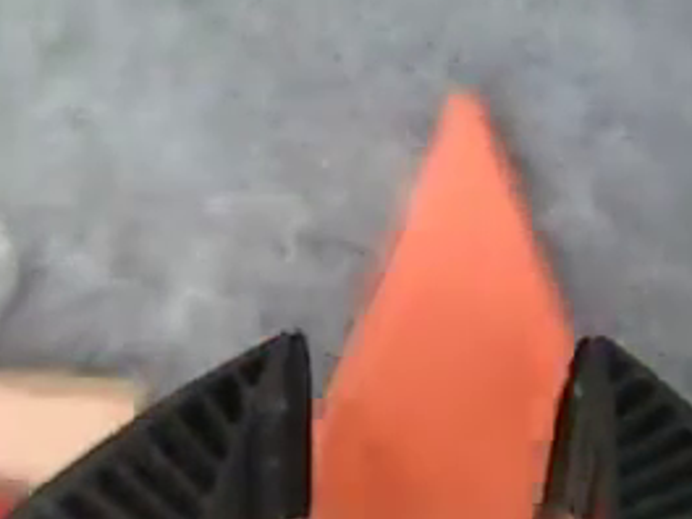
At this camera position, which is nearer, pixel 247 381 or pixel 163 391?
pixel 247 381

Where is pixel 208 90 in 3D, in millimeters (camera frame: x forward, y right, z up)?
(142, -17, 20)

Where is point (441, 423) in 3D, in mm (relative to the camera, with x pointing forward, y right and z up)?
(136, 11, -18)

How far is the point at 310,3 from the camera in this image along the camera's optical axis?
142 millimetres

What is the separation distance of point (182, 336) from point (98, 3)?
0.135 ft

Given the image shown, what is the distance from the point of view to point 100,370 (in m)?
0.143

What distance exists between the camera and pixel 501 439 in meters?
0.137

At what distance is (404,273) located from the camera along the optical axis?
135 mm

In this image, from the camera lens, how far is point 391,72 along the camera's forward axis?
0.470ft

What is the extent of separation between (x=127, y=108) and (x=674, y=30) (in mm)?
68

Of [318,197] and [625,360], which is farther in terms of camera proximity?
[318,197]

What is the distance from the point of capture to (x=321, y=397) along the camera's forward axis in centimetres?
14.4

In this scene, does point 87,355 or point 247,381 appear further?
point 87,355

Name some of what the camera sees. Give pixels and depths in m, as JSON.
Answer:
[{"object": "orange parallelogram", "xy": [439, 480], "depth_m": 0.137}]

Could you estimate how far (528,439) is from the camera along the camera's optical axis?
0.450 ft

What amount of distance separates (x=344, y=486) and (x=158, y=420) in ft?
0.110

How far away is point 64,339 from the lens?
0.143 m
